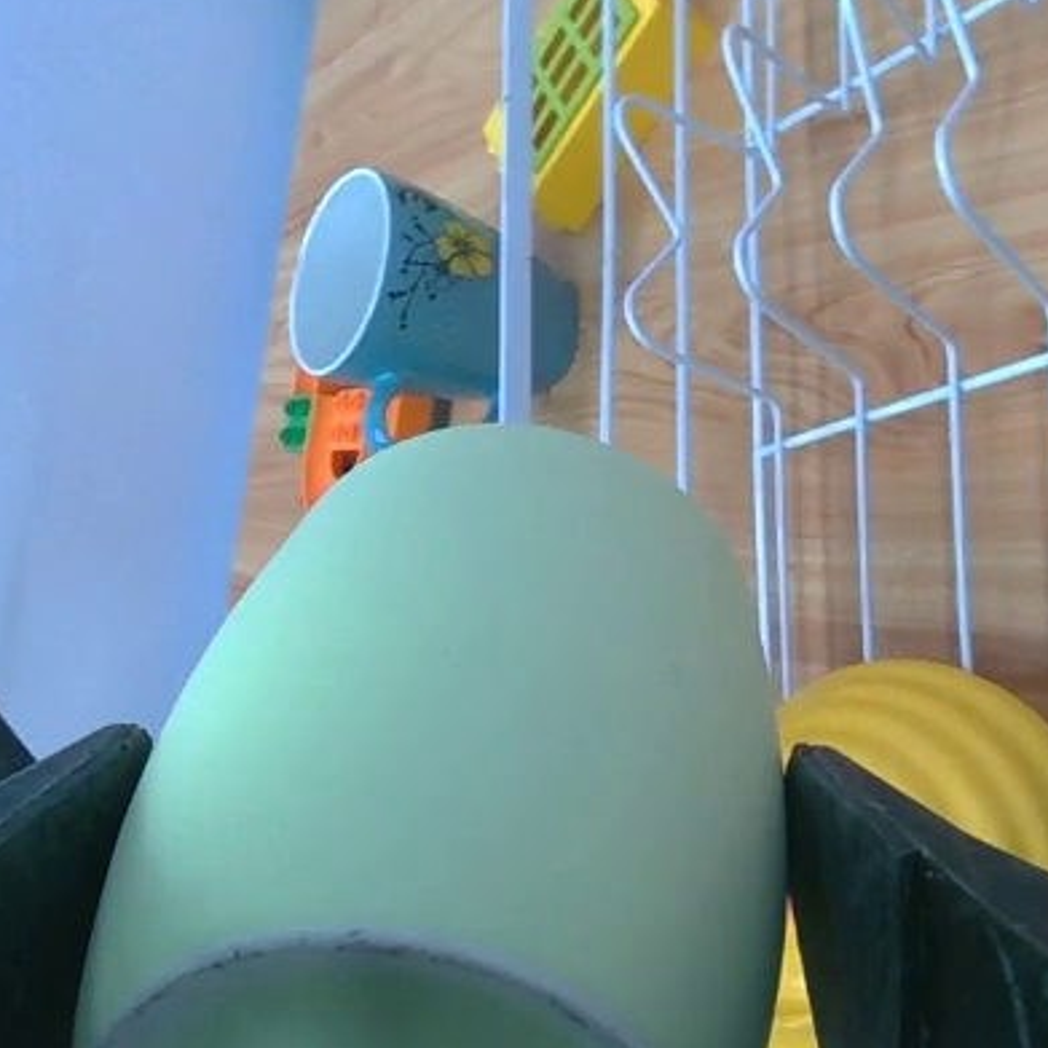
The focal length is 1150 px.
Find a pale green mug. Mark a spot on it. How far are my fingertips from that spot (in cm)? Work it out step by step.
Where the fingertips would meet: at (467, 758), depth ≈ 14.9 cm
Pale green mug: at (435, 966), depth ≈ 9.2 cm
Forward = object depth − fingertip depth = 9.2 − 14.9 = -5.7 cm
Right of the fingertips ≈ 0.0 cm
Down from the fingertips ≈ 1.0 cm
Straight-line distance = √(forward² + right² + down²) = √((-5.7)² + 0.0² + 1.0²) = 5.8 cm
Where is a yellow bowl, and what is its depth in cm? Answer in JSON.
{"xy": [923, 719], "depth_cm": 28.1}
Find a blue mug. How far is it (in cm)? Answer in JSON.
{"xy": [395, 296], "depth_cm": 43.0}
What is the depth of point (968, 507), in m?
0.334
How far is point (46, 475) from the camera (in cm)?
73.2
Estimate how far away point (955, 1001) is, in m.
0.090
